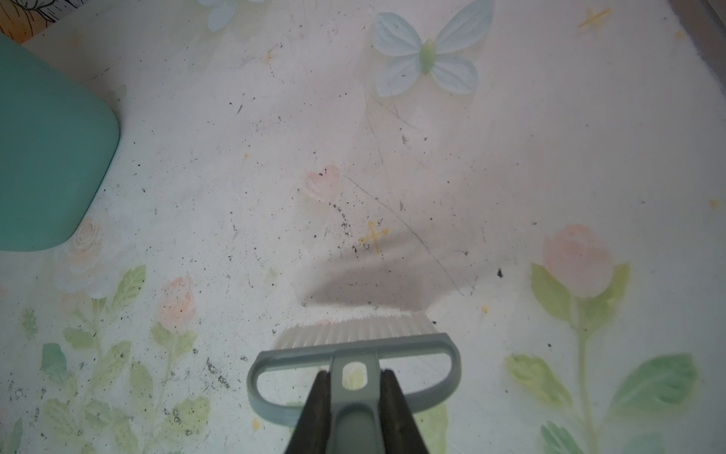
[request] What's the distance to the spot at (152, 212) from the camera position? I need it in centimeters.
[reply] 27 cm
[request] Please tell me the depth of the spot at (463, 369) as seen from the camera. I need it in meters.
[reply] 0.18 m
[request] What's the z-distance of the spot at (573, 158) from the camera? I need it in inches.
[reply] 7 in
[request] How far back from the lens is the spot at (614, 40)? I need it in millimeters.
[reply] 189 mm
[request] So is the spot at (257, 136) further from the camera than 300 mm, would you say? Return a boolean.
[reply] false
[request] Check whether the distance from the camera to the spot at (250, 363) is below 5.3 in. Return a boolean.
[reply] false
